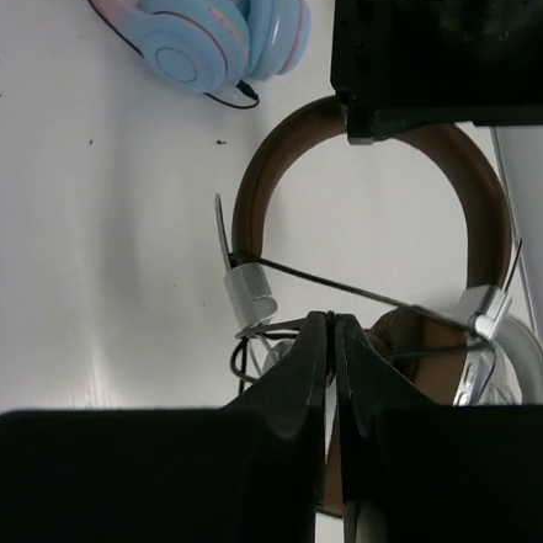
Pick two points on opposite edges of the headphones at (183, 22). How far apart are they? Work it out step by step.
True size ≈ 15.7 cm
Edges: (106, 22), (309, 22)
Apparent size = 309 - 106 = 203 px
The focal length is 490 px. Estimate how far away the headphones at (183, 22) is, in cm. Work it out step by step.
Distance from the camera = focal length * true size / apparent size = 490 * 15.7 / 203 = 37.9 cm
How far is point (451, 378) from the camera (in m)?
0.207
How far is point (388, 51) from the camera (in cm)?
16.7
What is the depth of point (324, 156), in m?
0.484
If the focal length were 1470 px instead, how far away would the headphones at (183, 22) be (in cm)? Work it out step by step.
Distance from the camera = focal length * true size / apparent size = 1470 * 15.7 / 203 = 113.7 cm
